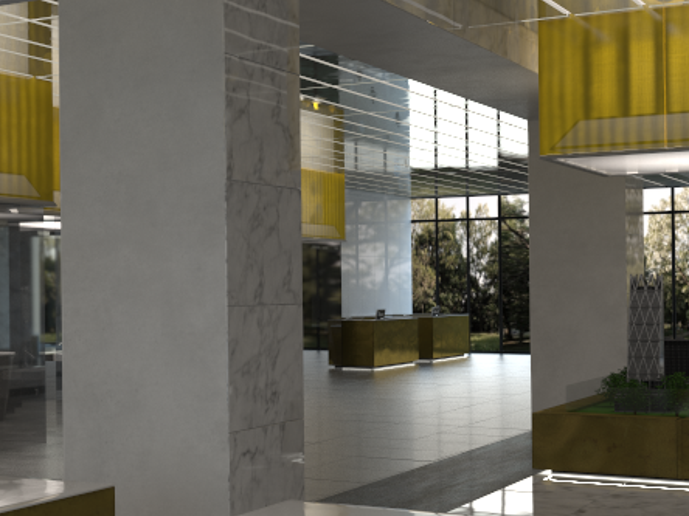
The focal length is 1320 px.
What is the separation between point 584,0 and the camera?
54.0 ft

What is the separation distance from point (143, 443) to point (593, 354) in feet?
45.2

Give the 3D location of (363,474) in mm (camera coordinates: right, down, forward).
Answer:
(215, 2891, 17796)

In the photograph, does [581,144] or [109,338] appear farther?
[581,144]

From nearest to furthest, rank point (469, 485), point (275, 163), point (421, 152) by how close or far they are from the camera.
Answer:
point (275, 163) → point (469, 485) → point (421, 152)

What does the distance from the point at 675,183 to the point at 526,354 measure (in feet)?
26.6

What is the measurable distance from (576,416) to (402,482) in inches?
95.4

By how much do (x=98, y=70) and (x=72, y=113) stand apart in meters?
0.44

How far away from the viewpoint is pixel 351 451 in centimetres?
2032

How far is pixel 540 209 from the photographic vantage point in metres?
23.6

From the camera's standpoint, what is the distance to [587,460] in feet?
57.8

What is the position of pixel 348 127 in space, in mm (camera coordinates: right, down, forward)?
(32, -2767, 28554)

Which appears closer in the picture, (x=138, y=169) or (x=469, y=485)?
(x=138, y=169)

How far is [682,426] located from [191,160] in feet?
29.4

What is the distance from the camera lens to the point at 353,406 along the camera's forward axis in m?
28.0

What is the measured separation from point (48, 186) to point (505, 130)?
12.2 meters

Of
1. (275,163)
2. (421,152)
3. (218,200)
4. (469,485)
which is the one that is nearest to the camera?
(218,200)

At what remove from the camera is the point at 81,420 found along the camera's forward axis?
1097 cm

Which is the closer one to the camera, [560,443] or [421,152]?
[560,443]

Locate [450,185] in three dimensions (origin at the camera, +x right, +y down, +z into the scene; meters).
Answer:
(3.43, -2.43, 45.43)

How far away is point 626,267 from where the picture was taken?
23.0m

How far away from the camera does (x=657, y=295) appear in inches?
774

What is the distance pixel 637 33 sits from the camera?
17.1 m
